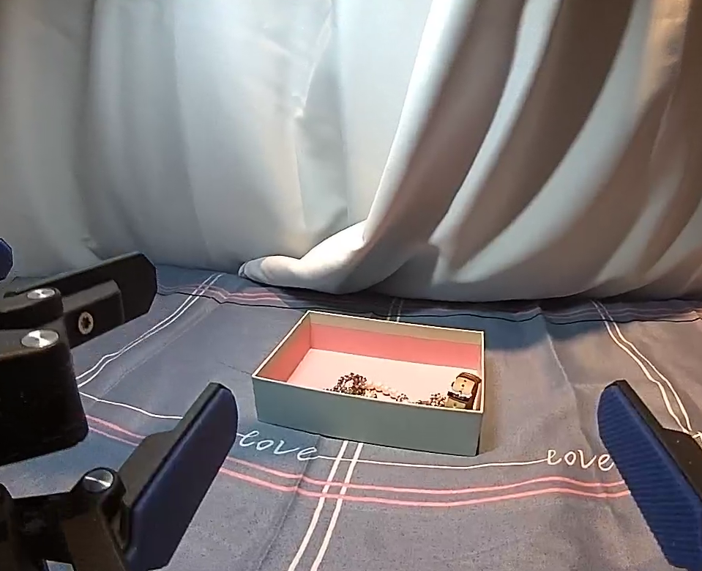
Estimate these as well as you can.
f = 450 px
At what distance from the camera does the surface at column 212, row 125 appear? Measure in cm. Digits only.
57.8
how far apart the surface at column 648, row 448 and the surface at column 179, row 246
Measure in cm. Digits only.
76.1
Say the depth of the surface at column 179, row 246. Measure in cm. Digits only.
74.2
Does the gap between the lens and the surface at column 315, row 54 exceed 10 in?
Yes
